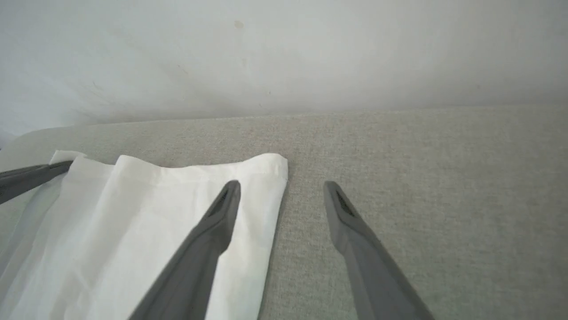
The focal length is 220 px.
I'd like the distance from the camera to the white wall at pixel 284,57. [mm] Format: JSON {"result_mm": 274}
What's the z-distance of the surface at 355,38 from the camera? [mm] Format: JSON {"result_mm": 234}
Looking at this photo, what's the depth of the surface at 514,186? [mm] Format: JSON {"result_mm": 139}
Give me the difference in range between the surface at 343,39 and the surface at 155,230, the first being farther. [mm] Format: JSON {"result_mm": 41}
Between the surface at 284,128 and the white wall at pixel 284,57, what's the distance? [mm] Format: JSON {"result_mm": 107}
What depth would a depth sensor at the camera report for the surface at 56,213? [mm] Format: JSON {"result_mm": 250}
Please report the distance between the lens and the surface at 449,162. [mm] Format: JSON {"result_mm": 160}
